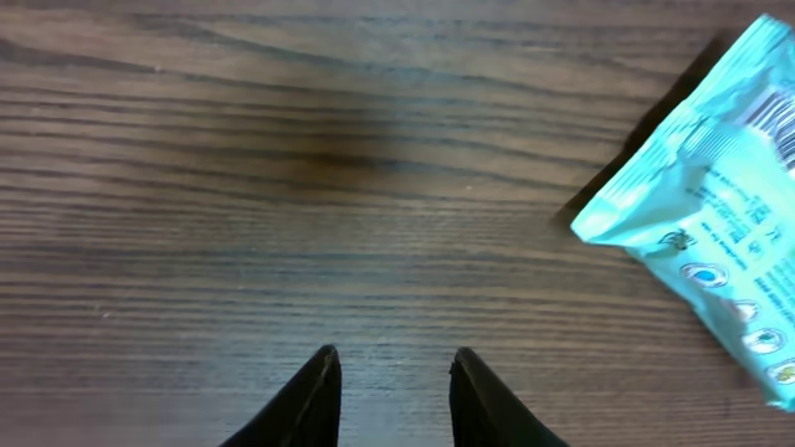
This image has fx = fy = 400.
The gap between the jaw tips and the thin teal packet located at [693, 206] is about 0.115 meters.
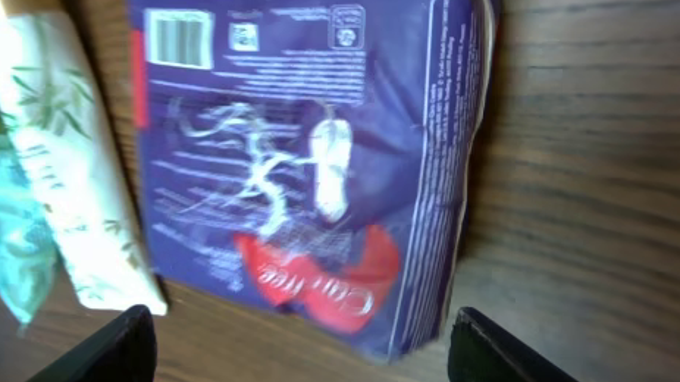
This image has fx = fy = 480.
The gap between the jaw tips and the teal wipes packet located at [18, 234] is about 0.254 meters.
